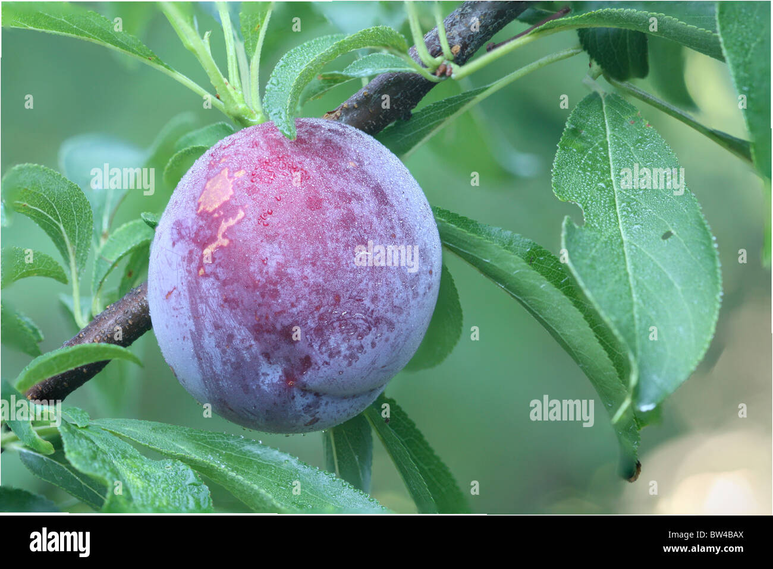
[INFO] point-to-point distance the plum located at (x=294, y=274)–the green leaf located at (x=638, y=243): 59 mm
[INFO] depth at the plum located at (x=294, y=274): 166 mm
[INFO] the green leaf located at (x=638, y=243) grasp width: 24 mm
[INFO] width (the plum located at (x=294, y=274)): 51 mm
